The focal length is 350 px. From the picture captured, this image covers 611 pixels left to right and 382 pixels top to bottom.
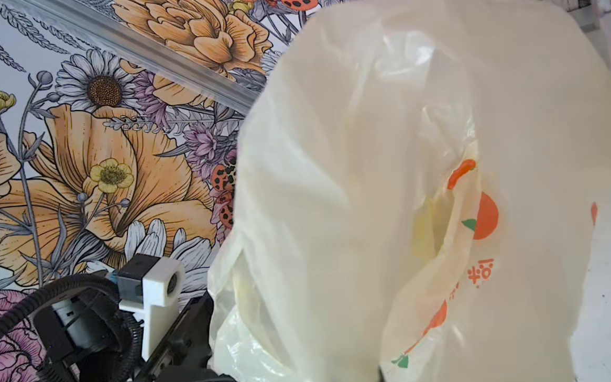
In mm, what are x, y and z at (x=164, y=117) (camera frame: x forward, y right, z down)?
(752, -276, -140)

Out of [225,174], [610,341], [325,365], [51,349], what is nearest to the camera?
[325,365]

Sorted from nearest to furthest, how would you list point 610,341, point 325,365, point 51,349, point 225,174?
point 325,365 → point 610,341 → point 51,349 → point 225,174

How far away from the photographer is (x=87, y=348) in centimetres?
35.1

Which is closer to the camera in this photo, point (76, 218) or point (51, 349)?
point (51, 349)

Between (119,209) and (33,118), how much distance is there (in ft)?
0.623

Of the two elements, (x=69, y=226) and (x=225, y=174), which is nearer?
(x=69, y=226)

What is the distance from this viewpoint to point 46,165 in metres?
0.654

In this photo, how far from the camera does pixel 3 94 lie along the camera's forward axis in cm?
62.1

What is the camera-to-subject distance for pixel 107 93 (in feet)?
2.285

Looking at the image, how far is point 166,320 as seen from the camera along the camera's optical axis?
1.205 ft

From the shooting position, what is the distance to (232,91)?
0.804 metres

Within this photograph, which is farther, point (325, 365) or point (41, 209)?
point (41, 209)

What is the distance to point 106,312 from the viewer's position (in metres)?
0.353

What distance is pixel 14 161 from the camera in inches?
24.85

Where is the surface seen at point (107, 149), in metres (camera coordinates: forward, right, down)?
(0.700, -0.352, -0.074)

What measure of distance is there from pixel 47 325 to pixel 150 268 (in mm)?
90

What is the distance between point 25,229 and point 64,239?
5.2 centimetres

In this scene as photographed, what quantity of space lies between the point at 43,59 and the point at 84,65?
0.177 ft

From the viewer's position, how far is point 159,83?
0.745m

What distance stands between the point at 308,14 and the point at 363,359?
490 millimetres

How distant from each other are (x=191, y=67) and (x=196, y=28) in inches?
5.71

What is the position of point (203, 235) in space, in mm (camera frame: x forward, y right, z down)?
(801, -209, 86)
